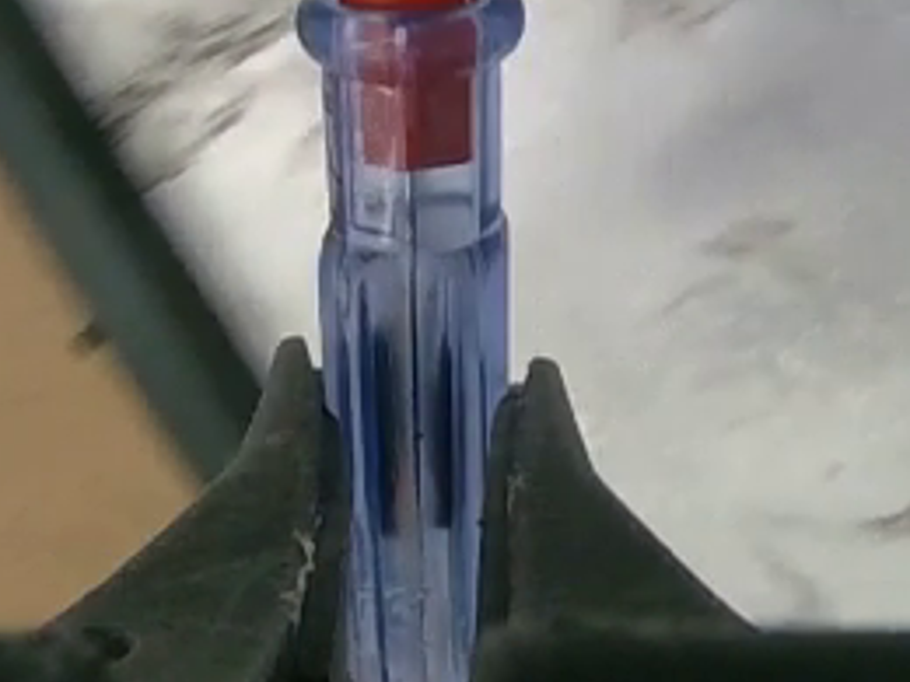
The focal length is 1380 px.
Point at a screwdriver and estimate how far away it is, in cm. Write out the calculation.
Location: (407, 33)
Edge pixels: (302, 38), (516, 38)
Span in the image = 516 - 302 = 214 px
Real span ≈ 1.9 cm
Depth = focal length · real span / span in the image = 1380 · 1.9 / 214 = 12.3 cm
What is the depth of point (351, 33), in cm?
11.8
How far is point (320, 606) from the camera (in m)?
0.083
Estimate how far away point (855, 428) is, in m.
0.208
